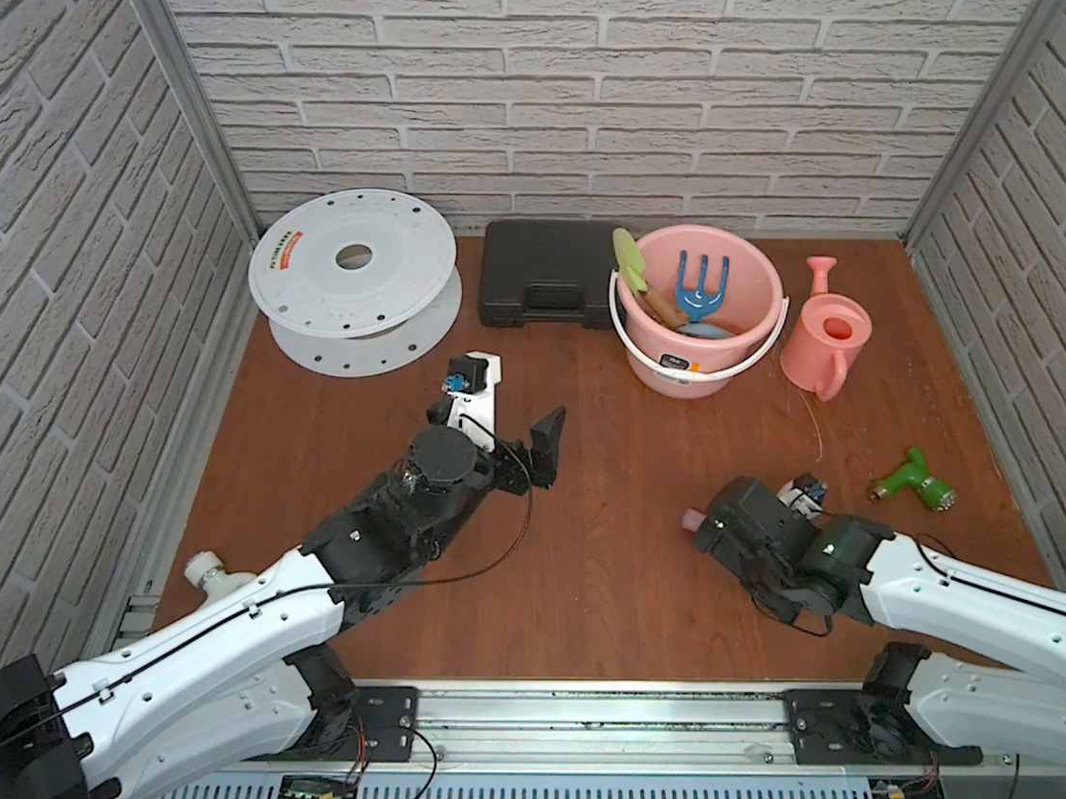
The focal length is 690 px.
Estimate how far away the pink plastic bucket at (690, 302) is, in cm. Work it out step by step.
True span ≈ 24.7 cm
Edges: (628, 364), (752, 241)
Span in pixels = √((752 − 628)² + (364 − 241)²) = 175 px
Distance = focal length × true span ÷ span in pixels = 690 × 24.7 ÷ 175 = 97.4 cm
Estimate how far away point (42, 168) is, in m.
0.743
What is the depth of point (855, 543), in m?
0.607
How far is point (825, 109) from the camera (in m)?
1.079
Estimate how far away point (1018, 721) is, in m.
0.544
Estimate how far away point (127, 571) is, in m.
0.906
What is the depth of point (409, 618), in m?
0.831
